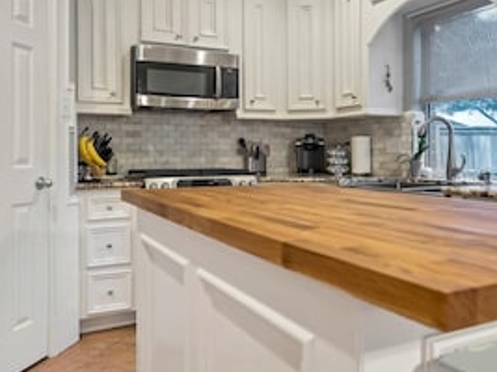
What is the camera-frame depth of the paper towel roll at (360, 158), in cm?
402.0
